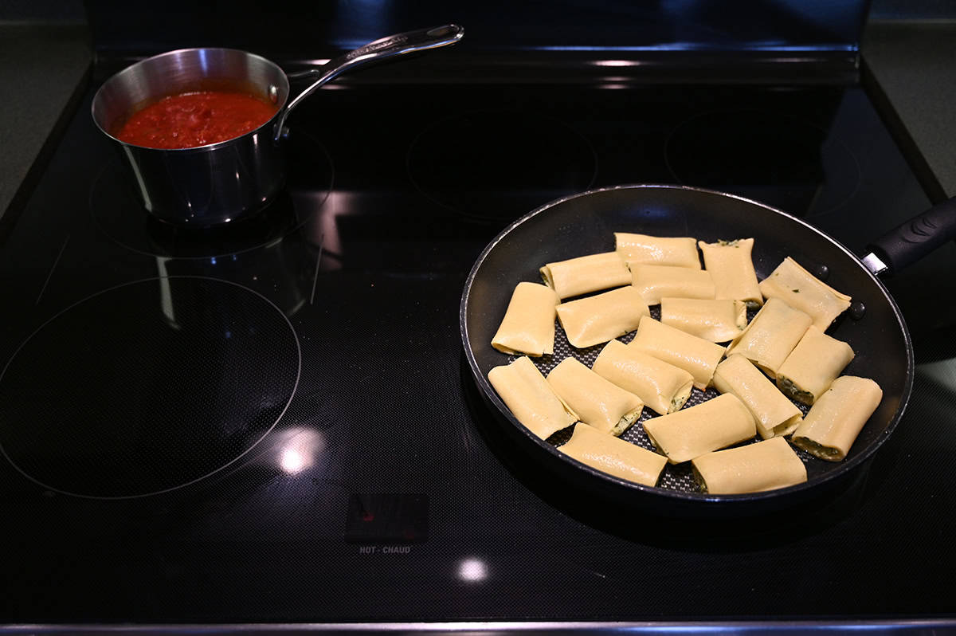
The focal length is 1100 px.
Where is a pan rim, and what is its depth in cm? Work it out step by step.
Location: (654, 489)
Edge pixels: (459, 306), (903, 413)
Apparent size = √((903 − 459)² + (413 − 306)²) = 457 px
Real size ≈ 29.0 cm
Depth = focal length × real size ÷ apparent size = 1100 × 29.0 ÷ 457 = 69.8 cm
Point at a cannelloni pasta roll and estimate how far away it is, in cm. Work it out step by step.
Location: (750, 468)
Edge pixels: (695, 473), (802, 463)
Apparent size = √((802 − 695)² + (473 − 463)²) = 107 px
Real size ≈ 7.1 cm
Depth = focal length × real size ÷ apparent size = 1100 × 7.1 ÷ 107 = 73.0 cm
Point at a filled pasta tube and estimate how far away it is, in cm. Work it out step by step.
Location: (613, 455)
Edge pixels: (568, 440), (660, 472)
Apparent size = √((660 − 568)² + (472 − 440)²) = 97 px
Real size ≈ 6.6 cm
Depth = focal length × real size ÷ apparent size = 1100 × 6.6 ÷ 97 = 74.8 cm
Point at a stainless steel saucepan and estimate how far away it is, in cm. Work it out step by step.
Location: (233, 159)
Edge pixels: (129, 164), (459, 27)
Apparent size = √((459 − 129)² + (164 − 27)²) = 357 px
Real size ≈ 28.7 cm
Depth = focal length × real size ÷ apparent size = 1100 × 28.7 ÷ 357 = 88.4 cm
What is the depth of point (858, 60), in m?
1.07
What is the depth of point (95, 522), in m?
0.71
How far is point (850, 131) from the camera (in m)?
1.02
